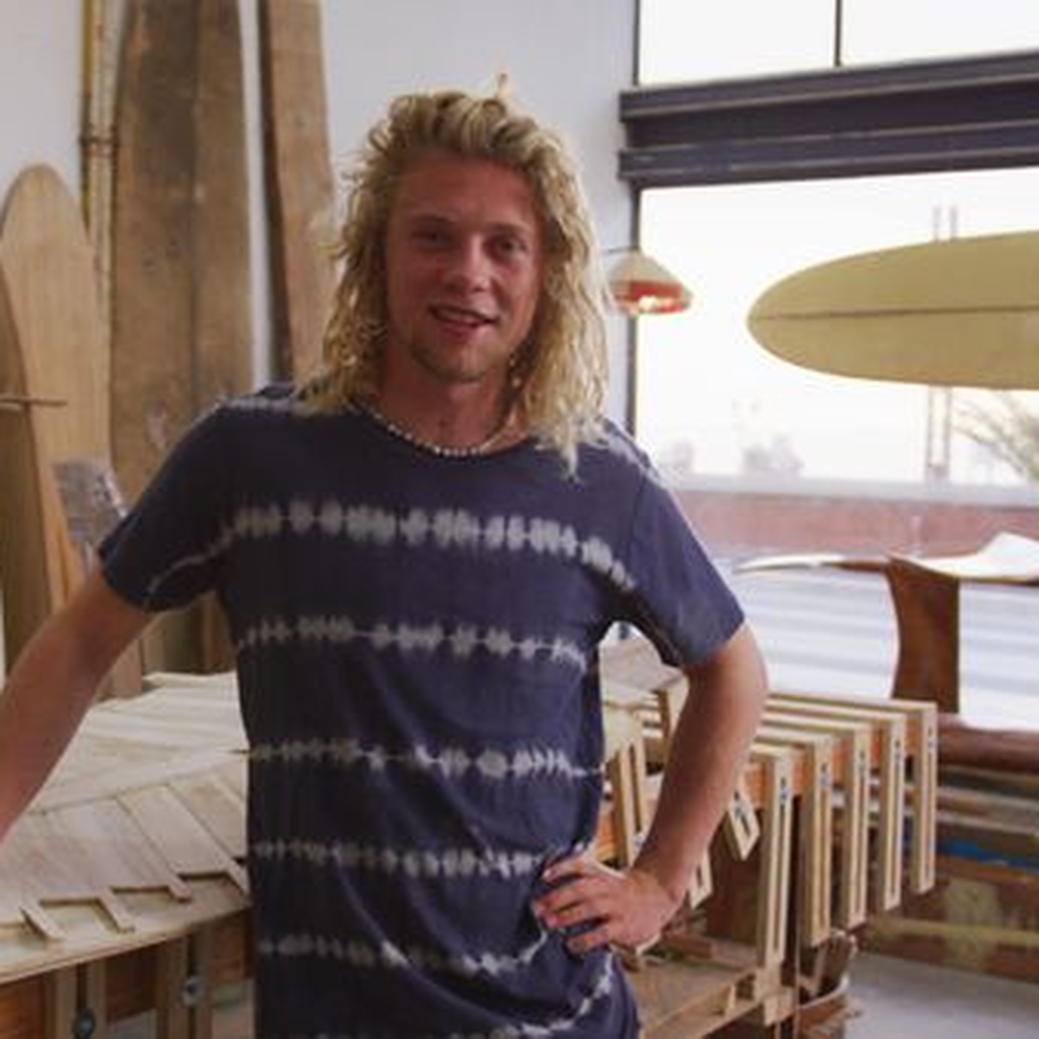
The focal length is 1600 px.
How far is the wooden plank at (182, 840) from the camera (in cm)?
192.6
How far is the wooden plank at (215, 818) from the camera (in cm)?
206.4
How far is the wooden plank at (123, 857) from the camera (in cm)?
185.3
